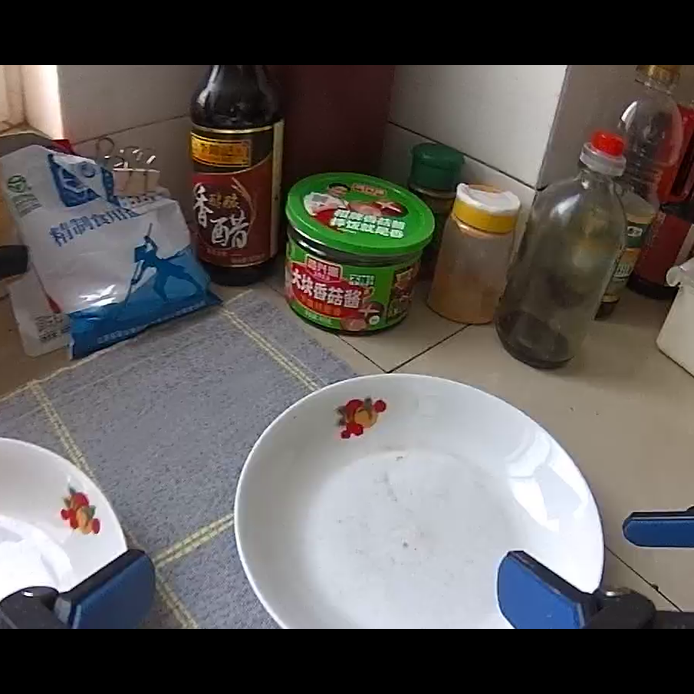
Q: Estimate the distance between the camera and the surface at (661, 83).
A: around 13.9 inches
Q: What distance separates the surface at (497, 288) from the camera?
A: around 16.4 inches
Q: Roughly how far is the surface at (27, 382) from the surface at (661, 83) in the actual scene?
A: around 19.7 inches
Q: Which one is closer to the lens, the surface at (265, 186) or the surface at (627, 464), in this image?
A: the surface at (627, 464)
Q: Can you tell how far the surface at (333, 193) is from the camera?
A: around 15.7 inches
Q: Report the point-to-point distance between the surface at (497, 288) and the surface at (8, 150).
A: around 14.2 inches
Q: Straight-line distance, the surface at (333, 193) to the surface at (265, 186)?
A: around 1.9 inches
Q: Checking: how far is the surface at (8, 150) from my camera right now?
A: around 12.6 inches
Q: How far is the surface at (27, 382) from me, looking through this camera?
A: around 13.3 inches
